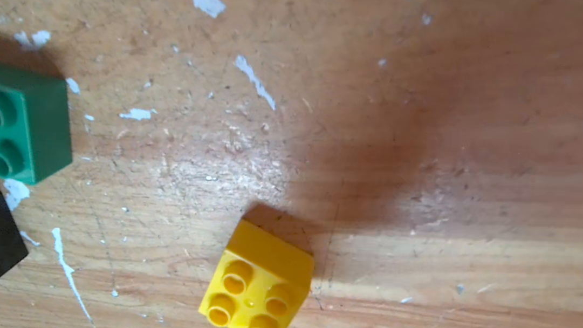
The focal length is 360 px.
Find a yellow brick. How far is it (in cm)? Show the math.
Pixel: (258, 289)
Endpoints: (217, 266), (299, 309)
Size in the image = sqrt((299 - 217)**2 + (309 - 266)**2) = 93 px
Physical size ~ 3.2 cm
Depth = focal length * physical size / size in the image = 360 * 3.2 / 93 = 12.4 cm
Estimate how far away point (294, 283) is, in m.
0.125
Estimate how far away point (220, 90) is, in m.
0.118
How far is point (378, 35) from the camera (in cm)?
10.2
